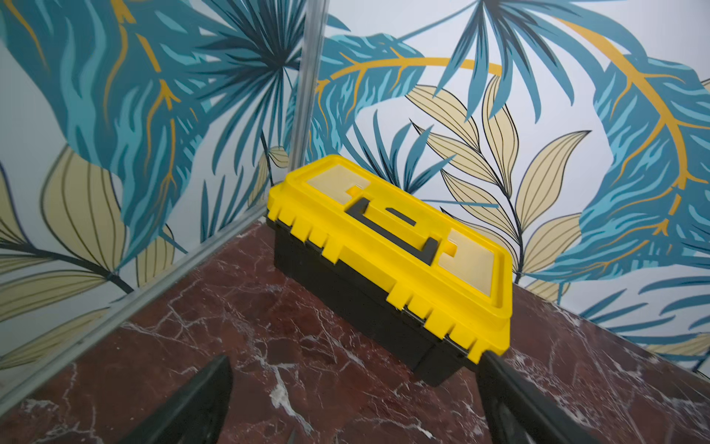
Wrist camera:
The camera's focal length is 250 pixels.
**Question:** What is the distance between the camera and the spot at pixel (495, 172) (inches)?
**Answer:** 21.8 in

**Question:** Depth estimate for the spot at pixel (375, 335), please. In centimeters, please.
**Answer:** 38.8 cm

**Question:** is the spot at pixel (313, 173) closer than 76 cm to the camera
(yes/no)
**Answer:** yes

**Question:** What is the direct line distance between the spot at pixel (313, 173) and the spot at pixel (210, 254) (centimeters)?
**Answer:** 23.3 cm

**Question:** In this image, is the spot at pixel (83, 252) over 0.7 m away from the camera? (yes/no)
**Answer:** no

